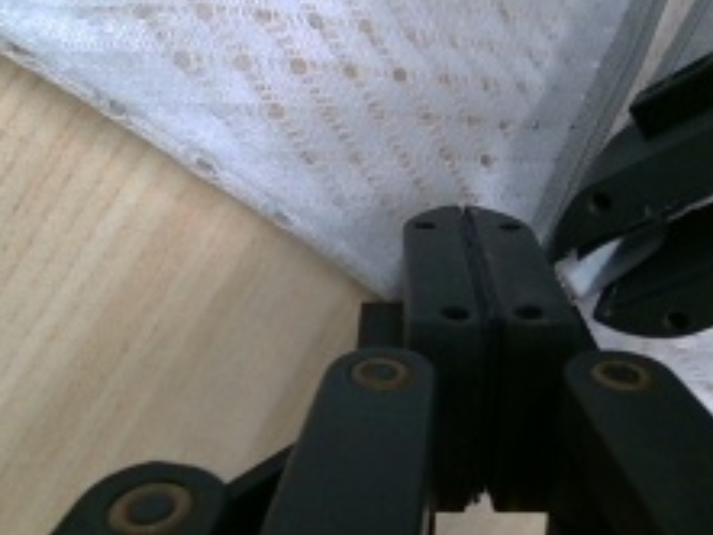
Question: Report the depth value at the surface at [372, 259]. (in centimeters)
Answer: 10.7 cm.

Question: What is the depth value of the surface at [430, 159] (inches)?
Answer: 4.2 in.

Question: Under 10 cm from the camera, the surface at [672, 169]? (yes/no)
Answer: Yes.

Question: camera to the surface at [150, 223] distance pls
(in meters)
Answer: 0.099 m.

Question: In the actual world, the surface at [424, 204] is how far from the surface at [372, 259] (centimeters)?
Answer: 1.2 cm.

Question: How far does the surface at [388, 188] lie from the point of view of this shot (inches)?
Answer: 4.2 in.

